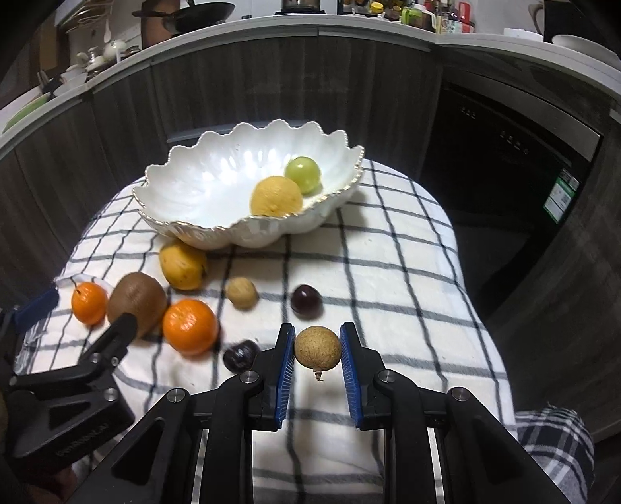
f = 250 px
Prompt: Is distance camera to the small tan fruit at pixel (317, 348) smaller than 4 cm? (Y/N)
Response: N

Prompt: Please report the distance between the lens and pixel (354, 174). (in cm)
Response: 26.1

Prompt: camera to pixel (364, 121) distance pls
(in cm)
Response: 75.1

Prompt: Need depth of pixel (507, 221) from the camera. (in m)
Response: 0.385

